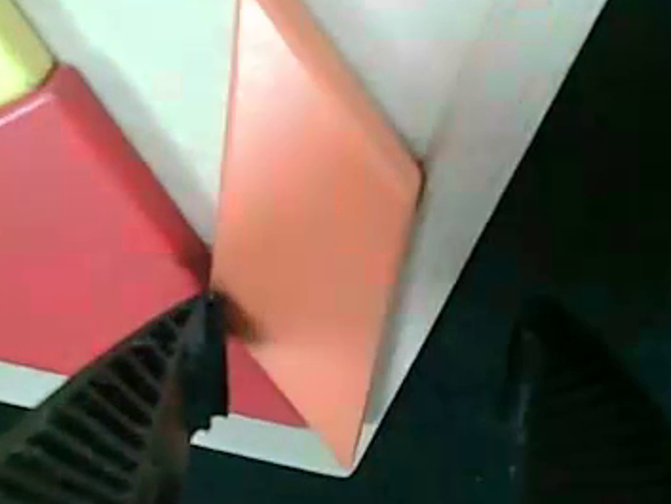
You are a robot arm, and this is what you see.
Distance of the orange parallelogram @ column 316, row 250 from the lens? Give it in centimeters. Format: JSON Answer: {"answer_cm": 12.0}
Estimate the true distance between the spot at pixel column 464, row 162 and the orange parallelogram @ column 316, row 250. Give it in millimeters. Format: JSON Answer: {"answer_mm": 23}
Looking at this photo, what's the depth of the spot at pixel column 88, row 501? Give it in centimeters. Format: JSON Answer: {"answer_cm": 8.9}
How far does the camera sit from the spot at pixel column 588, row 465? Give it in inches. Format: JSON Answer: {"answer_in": 3.8}
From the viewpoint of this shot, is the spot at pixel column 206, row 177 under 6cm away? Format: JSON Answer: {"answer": false}
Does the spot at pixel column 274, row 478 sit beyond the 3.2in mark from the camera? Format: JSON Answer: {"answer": true}
